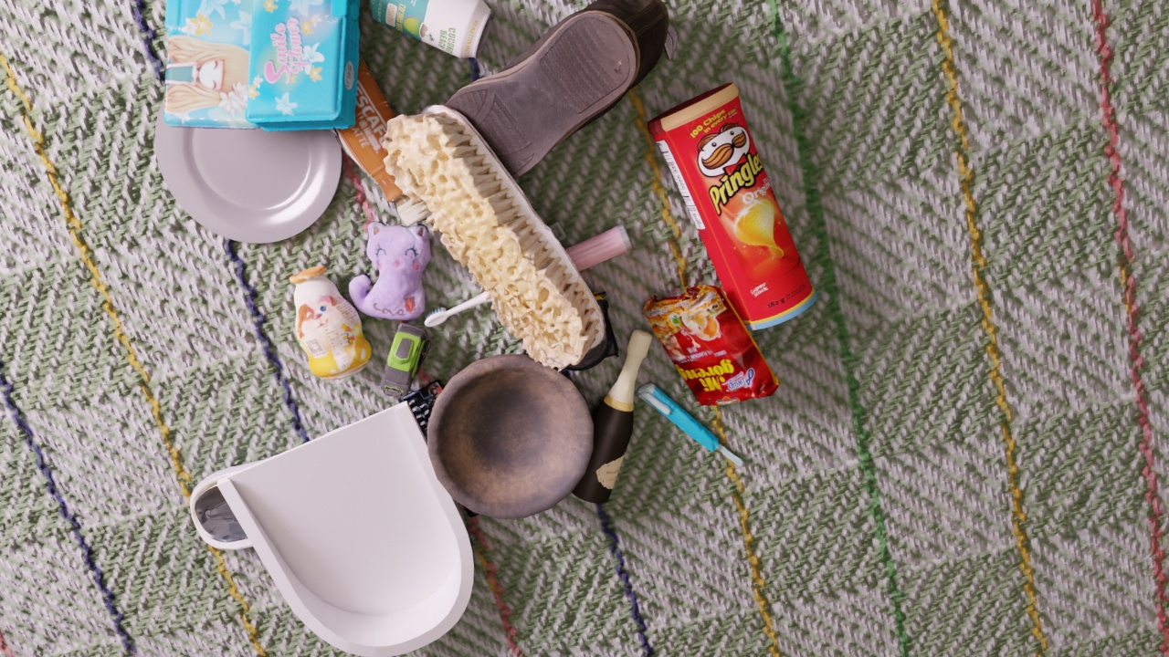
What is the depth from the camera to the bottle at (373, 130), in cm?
77.9
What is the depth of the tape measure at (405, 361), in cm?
83.3
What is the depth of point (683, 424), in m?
0.869
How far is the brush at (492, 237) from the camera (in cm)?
76.0
